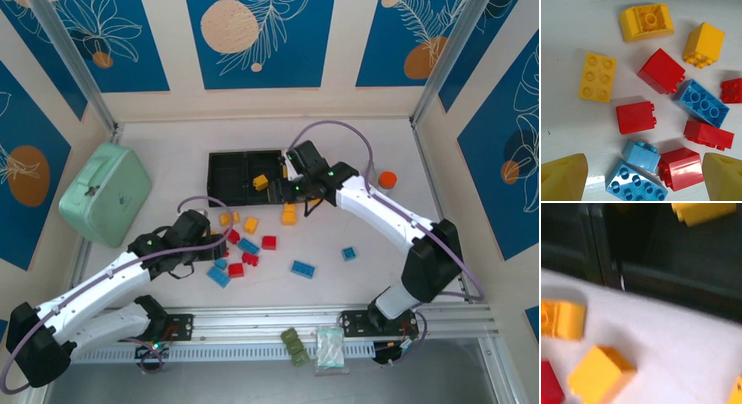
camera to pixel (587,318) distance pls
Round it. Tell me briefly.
Along the camera's viewing axis, pixel (587,318) is 29 cm out.
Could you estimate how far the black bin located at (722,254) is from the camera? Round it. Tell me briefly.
The range from the camera to the black bin located at (722,254) is 26 cm.
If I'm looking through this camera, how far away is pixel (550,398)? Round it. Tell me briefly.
In camera coordinates, pixel (550,398) has a depth of 27 cm.
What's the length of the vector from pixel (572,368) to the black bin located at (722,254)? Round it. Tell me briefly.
The black bin located at (722,254) lies at a distance from pixel (572,368) of about 16 cm.
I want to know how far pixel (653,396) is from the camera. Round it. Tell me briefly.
In this image, the depth of pixel (653,396) is roughly 26 cm.
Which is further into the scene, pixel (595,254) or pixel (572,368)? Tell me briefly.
Of pixel (595,254) and pixel (572,368), the more remote from the camera is pixel (572,368).
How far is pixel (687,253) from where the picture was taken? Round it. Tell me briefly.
The camera sees pixel (687,253) at a depth of 26 cm.
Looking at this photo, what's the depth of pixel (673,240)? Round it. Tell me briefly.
Pixel (673,240) lies at roughly 27 cm from the camera.
